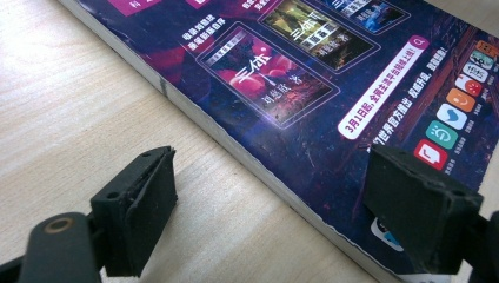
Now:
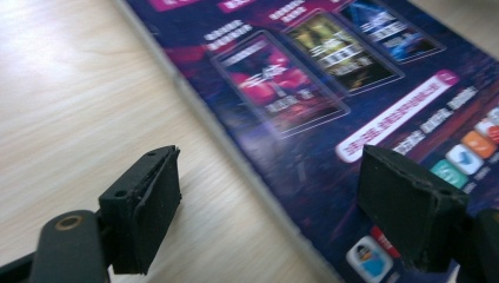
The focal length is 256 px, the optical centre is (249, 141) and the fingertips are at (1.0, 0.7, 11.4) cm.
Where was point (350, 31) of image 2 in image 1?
[322, 9]
